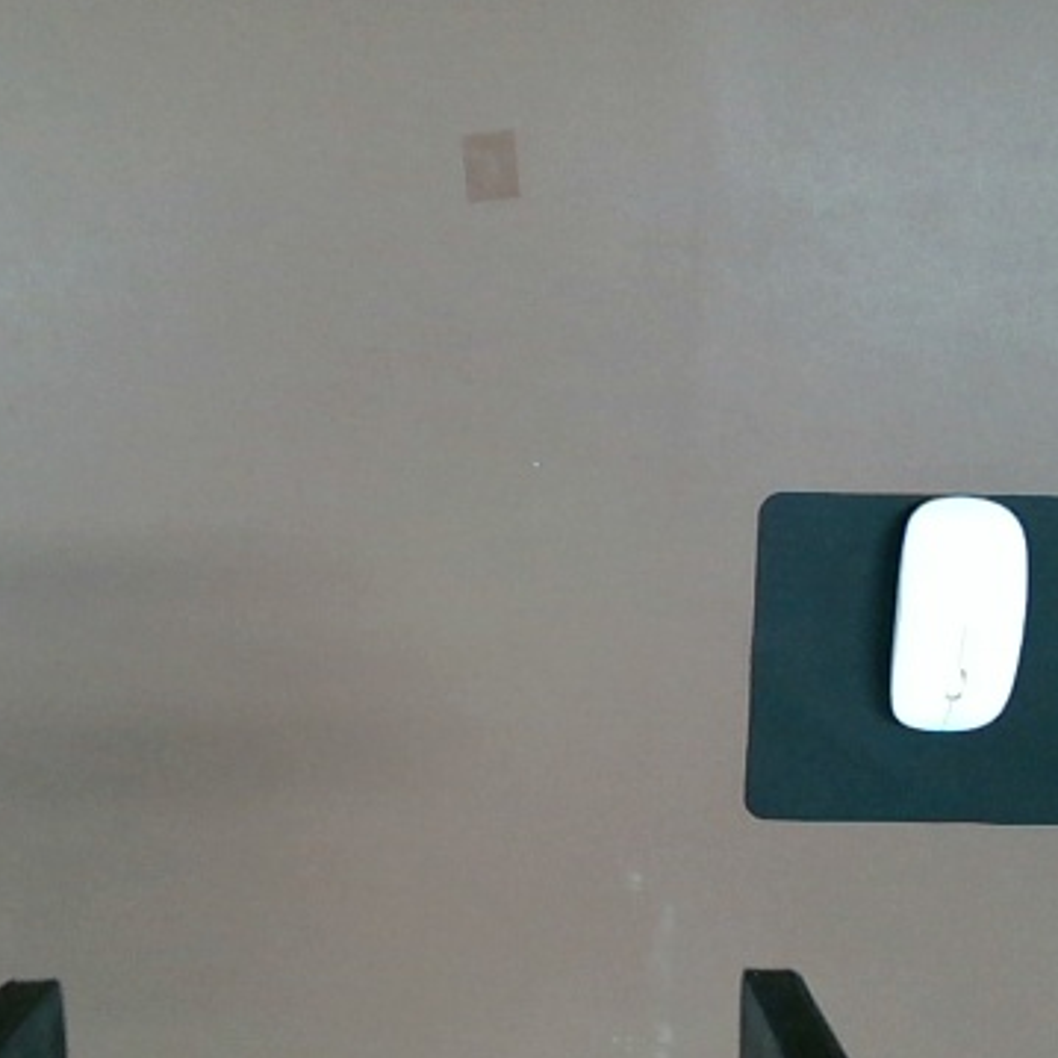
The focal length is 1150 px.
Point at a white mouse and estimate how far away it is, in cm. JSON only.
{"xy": [965, 543], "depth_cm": 53.0}
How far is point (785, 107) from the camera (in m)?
0.513
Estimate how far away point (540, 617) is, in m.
0.553
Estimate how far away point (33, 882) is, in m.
0.582
